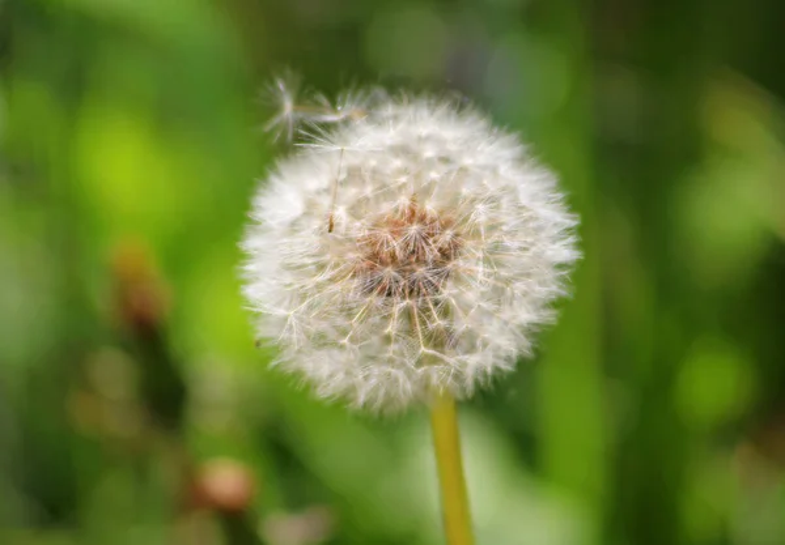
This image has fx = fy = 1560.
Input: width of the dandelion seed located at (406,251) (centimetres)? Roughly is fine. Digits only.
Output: 4
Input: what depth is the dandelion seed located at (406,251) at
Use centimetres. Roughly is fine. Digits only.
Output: 20
